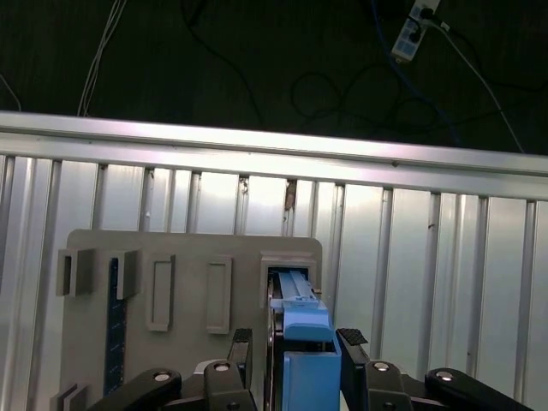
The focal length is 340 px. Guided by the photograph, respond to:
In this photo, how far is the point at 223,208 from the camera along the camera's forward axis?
283 mm

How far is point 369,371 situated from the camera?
10.7 centimetres

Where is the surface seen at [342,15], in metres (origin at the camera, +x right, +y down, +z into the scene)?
(0.234, -0.656, 1.133)

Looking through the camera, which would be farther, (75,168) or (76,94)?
(76,94)

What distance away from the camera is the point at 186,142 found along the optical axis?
0.931 feet

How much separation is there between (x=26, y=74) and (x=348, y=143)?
1.33m

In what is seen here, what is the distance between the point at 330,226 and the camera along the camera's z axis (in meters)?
0.28

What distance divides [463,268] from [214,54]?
1095mm

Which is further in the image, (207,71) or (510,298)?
(207,71)

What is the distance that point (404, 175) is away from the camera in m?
0.28

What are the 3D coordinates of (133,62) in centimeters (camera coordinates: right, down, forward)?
(-47.6, -50.4, 114.9)

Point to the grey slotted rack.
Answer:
(193,248)

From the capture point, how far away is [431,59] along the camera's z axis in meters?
1.13

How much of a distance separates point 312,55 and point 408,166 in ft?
3.21

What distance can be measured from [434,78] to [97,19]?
1170 millimetres

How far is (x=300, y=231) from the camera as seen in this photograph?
0.28m

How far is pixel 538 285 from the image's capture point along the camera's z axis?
10.99 inches

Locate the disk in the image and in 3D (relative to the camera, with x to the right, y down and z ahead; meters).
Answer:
(307, 338), at (0.013, 0.047, 0.124)
